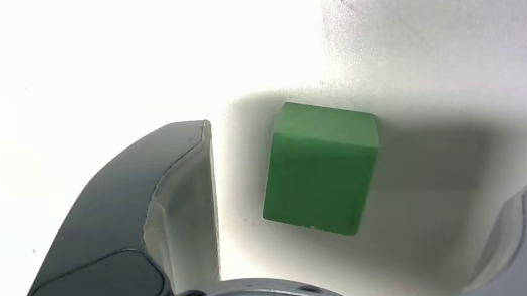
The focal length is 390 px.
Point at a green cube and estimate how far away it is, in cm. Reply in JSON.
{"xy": [320, 168], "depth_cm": 15.1}
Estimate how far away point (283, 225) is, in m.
0.214
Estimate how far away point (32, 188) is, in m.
0.261
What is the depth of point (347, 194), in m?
0.152
